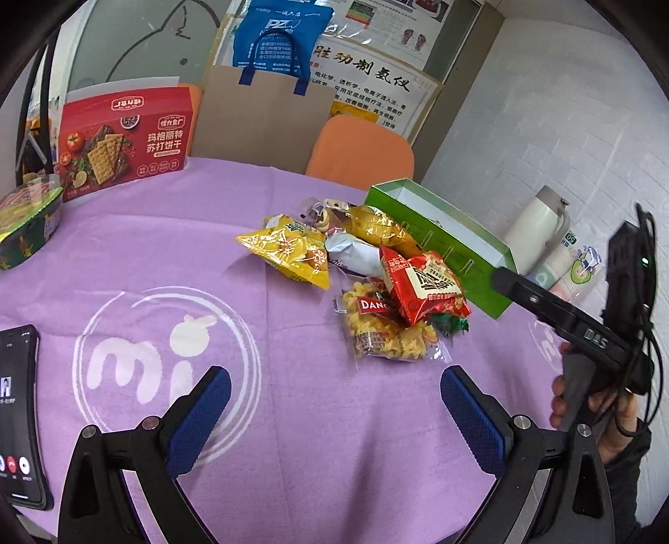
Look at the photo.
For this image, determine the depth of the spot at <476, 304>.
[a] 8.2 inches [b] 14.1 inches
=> [b]
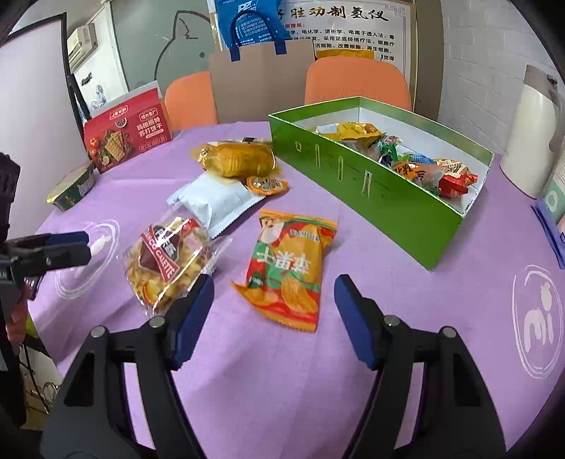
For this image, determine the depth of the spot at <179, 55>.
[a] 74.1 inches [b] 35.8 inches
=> [b]
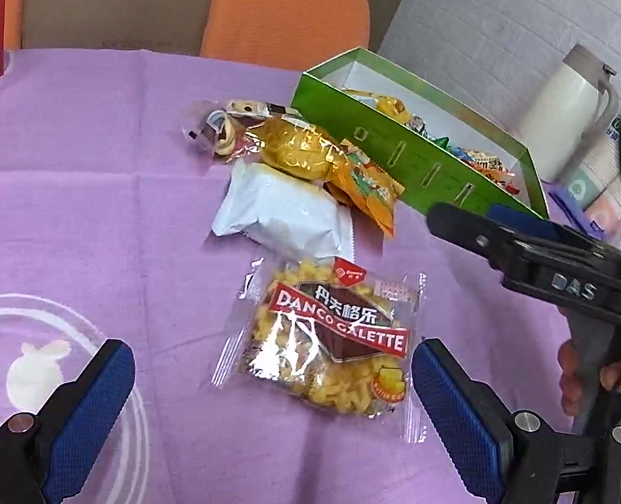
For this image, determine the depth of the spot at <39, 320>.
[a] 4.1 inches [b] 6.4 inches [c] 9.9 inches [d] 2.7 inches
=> [b]
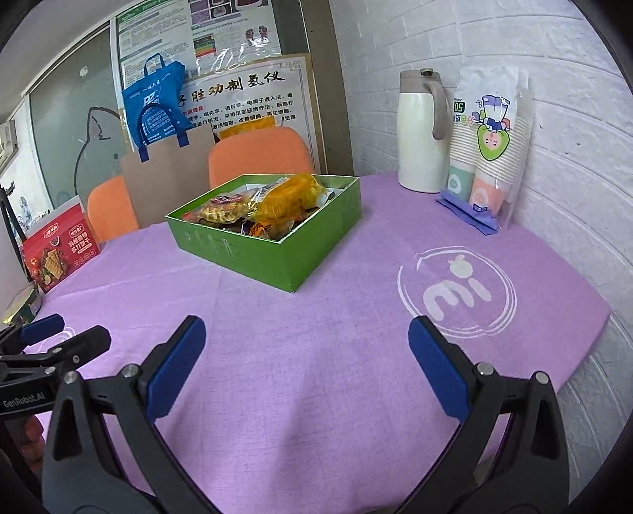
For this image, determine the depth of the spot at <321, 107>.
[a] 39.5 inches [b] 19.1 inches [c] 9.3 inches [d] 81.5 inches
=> [a]
